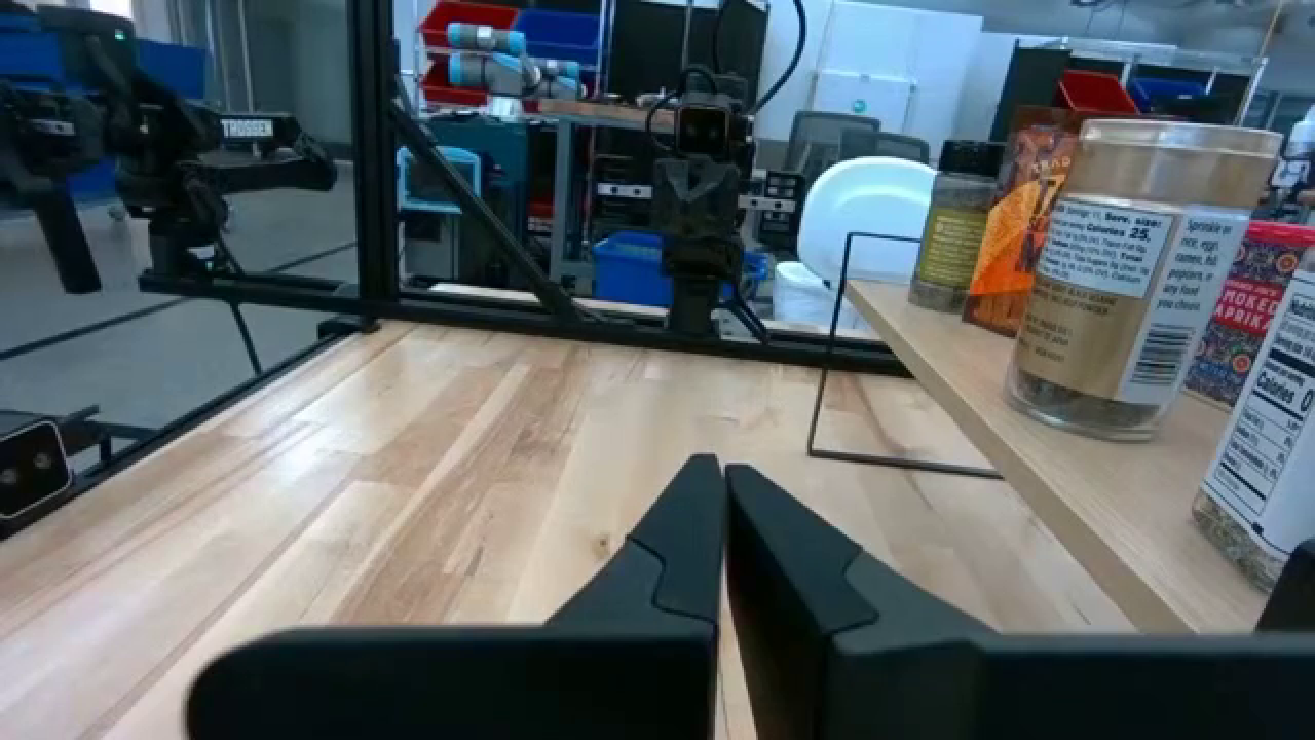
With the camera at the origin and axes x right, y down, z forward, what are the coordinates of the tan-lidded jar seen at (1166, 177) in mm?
(167, -65, 217)

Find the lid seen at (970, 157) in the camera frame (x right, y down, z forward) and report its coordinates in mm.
(191, -135, 408)

